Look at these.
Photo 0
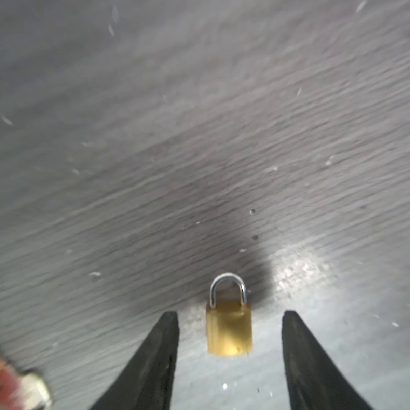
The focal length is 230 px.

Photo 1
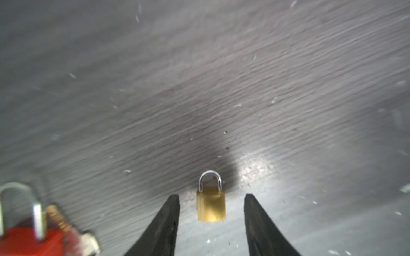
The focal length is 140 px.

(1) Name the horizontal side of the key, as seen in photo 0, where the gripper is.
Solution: right
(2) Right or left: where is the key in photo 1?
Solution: left
